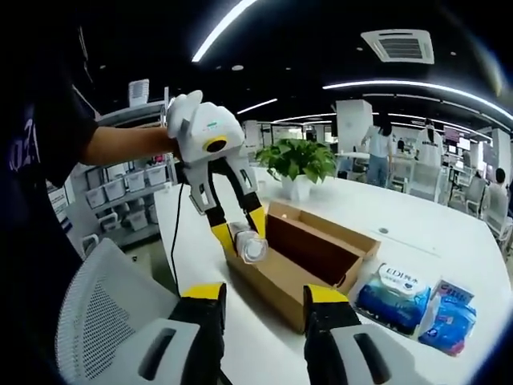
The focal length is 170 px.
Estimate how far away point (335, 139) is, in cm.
526.0
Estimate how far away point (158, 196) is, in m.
1.184
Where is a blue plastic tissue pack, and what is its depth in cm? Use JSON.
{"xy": [394, 297], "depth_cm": 19.6}
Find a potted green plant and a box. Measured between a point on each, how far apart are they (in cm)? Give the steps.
Potted green plant: at (303, 162), depth ~ 72.0 cm
Box: at (313, 250), depth ~ 36.6 cm
Difference in the image plane ~ 30.1 cm
Depth difference = 72.0 - 36.6 = 35.4 cm
Distance = sqrt(difference in the image plane**2 + depth difference**2) = sqrt(30.1**2 + 35.4**2) = 46.5 cm
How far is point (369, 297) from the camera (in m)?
0.236
